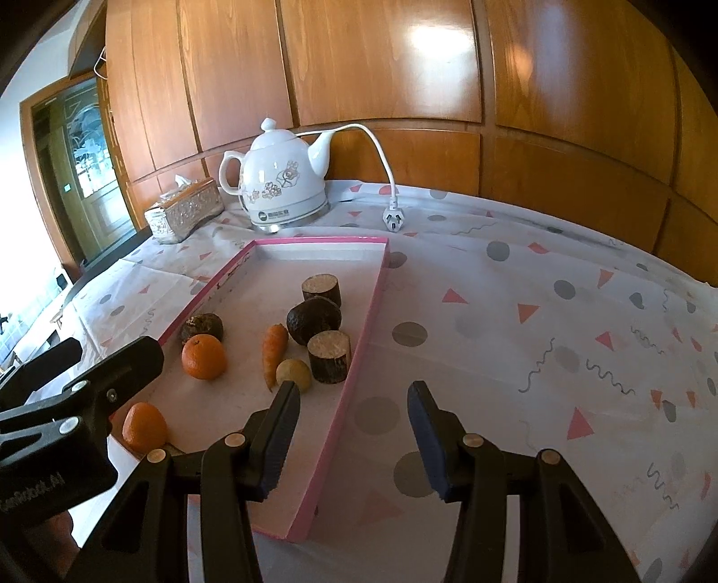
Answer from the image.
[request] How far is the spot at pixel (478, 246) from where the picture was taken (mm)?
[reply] Approximately 317 millimeters.
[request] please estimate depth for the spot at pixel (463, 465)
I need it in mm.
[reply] Approximately 67 millimeters.
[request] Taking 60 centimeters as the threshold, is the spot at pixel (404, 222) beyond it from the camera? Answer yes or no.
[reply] no
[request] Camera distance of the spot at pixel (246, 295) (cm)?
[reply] I'd estimate 30.1 centimeters.
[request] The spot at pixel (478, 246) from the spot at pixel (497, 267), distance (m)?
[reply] Just about 0.038 meters.
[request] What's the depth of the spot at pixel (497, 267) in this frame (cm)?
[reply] Roughly 29.8 centimeters from the viewpoint.
